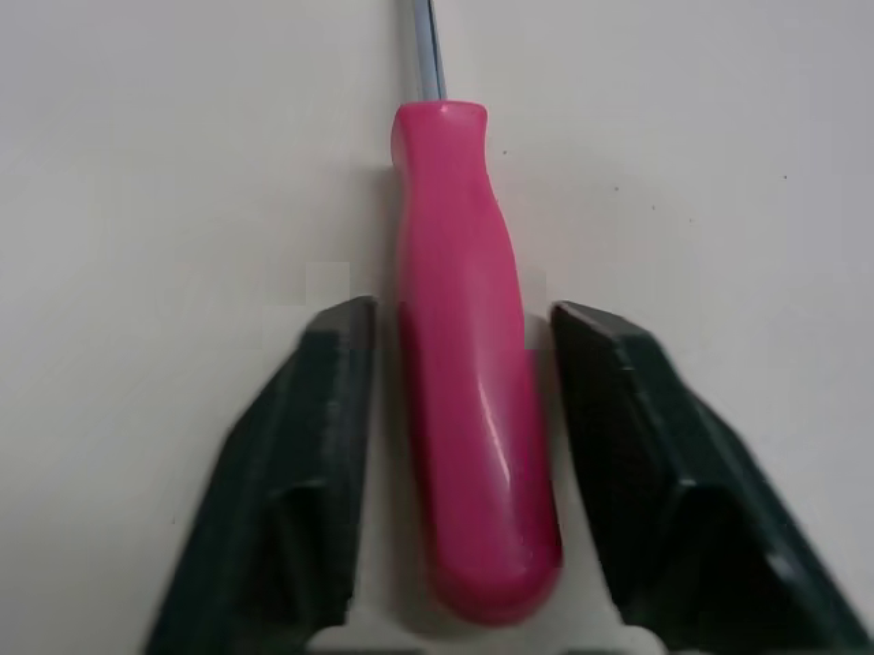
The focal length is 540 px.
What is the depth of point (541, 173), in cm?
11.6
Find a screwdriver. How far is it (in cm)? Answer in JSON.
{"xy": [489, 526], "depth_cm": 7.3}
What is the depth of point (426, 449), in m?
0.081
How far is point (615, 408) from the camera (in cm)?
7.3
